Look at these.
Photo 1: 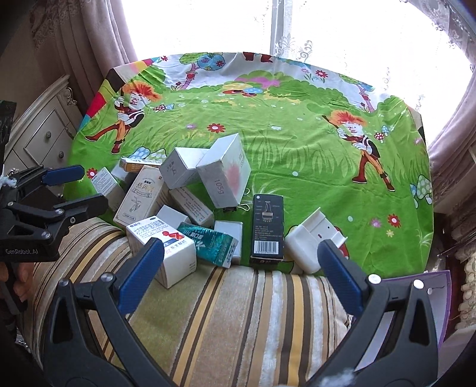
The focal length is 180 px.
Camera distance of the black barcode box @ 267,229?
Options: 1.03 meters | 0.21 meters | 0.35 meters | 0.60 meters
0.21 meters

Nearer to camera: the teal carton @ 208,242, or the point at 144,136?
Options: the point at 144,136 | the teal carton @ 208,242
the teal carton @ 208,242

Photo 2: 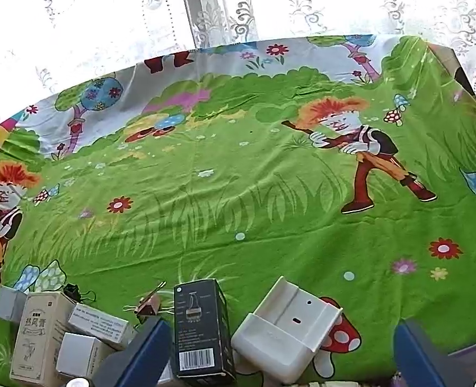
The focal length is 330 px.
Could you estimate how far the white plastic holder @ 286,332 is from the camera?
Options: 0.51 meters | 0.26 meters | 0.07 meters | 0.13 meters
0.26 meters

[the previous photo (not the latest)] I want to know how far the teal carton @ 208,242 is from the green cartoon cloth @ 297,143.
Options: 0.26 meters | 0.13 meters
0.26 meters

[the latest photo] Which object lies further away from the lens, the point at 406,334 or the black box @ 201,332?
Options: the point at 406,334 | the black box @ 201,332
the black box @ 201,332

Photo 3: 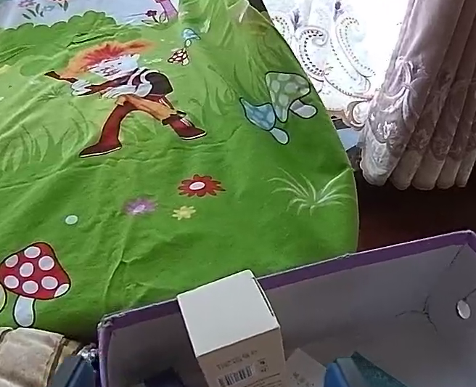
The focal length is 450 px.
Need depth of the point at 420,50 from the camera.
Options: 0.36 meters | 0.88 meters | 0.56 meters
0.88 meters

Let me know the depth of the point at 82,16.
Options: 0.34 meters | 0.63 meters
0.63 meters

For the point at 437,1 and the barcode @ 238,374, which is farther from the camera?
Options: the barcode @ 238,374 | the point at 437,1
the point at 437,1

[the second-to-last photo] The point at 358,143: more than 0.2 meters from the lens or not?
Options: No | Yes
Yes

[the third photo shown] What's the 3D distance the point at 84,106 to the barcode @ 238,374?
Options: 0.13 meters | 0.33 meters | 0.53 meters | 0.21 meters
0.33 meters

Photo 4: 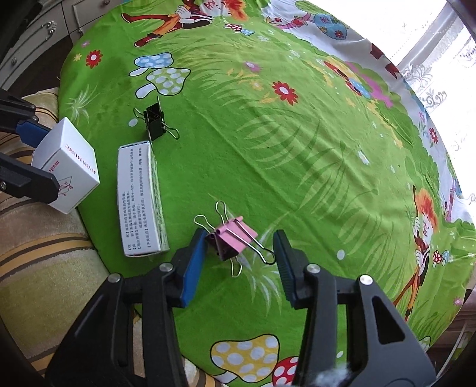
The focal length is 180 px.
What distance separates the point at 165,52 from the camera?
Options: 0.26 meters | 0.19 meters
0.19 meters

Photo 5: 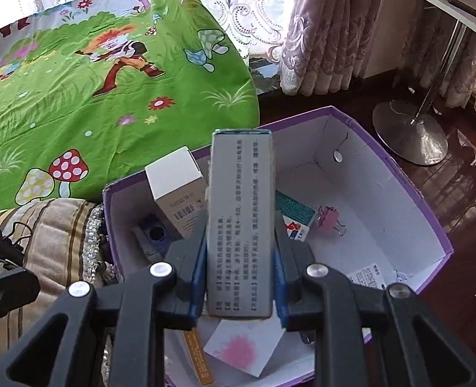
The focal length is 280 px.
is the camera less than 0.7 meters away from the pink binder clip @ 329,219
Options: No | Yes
Yes

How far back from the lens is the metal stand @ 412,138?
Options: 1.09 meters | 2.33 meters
1.09 meters

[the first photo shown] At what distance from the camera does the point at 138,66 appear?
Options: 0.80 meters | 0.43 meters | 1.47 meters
0.43 meters

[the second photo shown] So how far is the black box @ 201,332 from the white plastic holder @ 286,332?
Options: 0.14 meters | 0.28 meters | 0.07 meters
0.07 meters

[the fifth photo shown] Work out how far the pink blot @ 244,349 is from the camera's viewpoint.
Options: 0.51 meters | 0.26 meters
0.26 meters

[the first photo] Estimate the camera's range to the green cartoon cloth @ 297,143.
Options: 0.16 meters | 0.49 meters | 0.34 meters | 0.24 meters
0.34 meters

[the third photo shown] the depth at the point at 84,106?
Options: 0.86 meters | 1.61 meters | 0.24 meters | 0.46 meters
0.46 meters

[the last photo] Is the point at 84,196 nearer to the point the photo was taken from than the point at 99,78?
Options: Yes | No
Yes

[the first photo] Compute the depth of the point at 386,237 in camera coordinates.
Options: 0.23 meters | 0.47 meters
0.23 meters

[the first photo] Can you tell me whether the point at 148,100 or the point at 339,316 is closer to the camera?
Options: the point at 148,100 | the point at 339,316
the point at 339,316

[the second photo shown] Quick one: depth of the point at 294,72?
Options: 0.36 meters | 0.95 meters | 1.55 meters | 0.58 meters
0.58 meters

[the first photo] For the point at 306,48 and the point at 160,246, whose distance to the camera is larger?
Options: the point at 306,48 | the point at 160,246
the point at 306,48

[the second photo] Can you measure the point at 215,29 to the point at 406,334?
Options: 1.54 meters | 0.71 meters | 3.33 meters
0.71 meters

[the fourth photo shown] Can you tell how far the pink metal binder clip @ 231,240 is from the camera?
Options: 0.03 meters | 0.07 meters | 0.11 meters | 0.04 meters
0.11 meters

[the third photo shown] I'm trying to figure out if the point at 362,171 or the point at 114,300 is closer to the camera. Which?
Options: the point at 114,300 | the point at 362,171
the point at 114,300

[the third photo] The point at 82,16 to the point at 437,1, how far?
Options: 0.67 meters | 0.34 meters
0.67 meters

